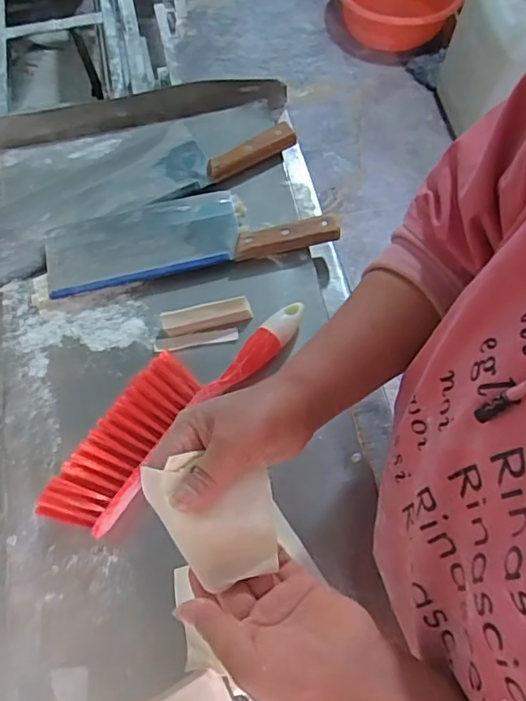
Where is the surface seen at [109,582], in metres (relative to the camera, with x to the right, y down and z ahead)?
(-0.139, 0.210, 0.496)

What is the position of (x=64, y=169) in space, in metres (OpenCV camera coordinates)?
(-0.256, -0.234, 0.709)

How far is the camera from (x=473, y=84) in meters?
1.72

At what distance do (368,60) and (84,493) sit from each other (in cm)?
213.1

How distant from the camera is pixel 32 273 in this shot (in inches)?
24.90

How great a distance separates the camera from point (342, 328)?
0.40m

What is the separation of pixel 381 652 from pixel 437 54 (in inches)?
87.81

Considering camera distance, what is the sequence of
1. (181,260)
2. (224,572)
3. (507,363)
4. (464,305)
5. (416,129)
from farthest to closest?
(416,129)
(181,260)
(224,572)
(464,305)
(507,363)

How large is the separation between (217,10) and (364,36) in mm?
667

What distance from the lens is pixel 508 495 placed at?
257 mm

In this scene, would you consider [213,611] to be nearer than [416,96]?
Yes

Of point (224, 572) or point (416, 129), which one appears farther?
point (416, 129)

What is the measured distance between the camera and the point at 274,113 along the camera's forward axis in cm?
75.3

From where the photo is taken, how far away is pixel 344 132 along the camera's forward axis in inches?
75.09

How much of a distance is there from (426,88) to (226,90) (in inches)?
61.41

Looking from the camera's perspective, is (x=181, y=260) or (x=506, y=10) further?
(x=506, y=10)

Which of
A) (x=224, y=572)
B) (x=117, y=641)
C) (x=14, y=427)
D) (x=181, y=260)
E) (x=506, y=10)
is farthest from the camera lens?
(x=506, y=10)

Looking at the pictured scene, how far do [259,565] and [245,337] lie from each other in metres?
0.28

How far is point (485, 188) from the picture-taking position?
0.34m

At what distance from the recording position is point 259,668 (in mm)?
305

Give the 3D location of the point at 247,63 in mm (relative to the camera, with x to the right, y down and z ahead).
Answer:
(-58, -1108, 2119)

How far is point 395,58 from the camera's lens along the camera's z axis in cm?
209.4

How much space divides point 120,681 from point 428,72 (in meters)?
2.18
